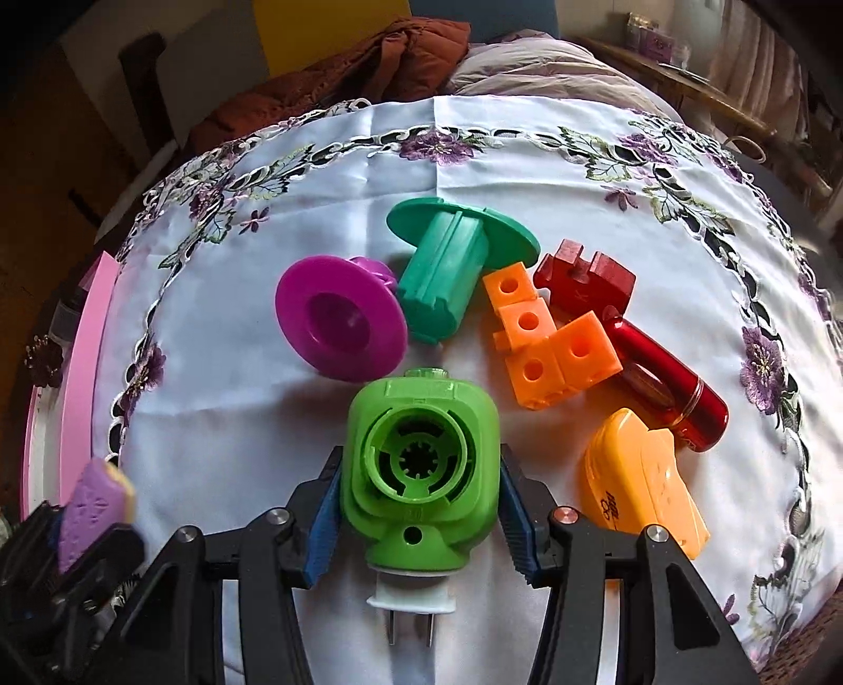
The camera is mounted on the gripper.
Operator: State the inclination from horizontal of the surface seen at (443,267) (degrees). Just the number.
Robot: 13
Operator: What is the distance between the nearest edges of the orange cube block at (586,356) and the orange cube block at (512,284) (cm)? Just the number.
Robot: 2.1
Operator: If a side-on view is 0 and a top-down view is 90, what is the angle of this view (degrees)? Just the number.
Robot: 61
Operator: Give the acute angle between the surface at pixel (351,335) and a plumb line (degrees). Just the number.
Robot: 44
